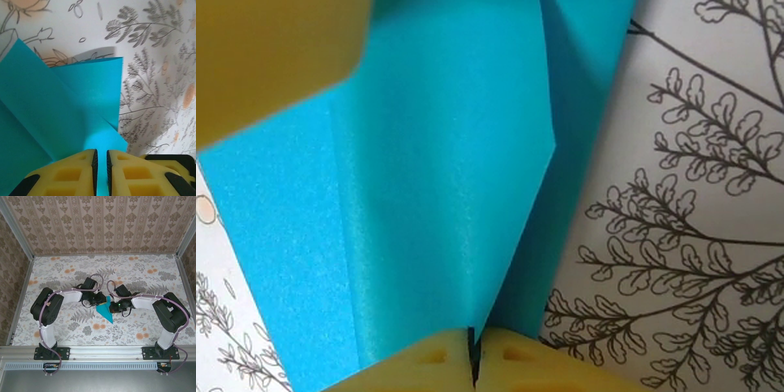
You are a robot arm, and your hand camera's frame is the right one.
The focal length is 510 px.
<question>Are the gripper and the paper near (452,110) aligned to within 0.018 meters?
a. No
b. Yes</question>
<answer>a</answer>
